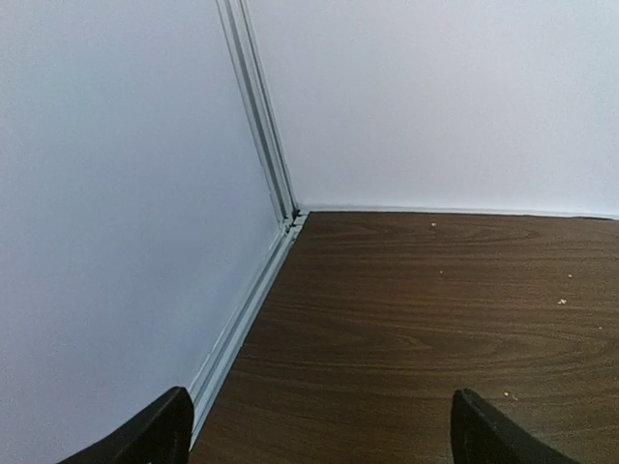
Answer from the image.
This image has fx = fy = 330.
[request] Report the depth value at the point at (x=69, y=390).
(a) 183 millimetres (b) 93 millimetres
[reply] (a)
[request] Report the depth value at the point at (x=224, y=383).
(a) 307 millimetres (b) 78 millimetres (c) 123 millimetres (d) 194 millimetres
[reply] (a)
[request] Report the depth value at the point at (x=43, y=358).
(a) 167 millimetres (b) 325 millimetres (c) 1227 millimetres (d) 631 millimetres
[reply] (a)
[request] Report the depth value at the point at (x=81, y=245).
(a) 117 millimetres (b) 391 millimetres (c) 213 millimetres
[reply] (c)
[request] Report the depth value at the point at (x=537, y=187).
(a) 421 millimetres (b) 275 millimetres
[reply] (a)
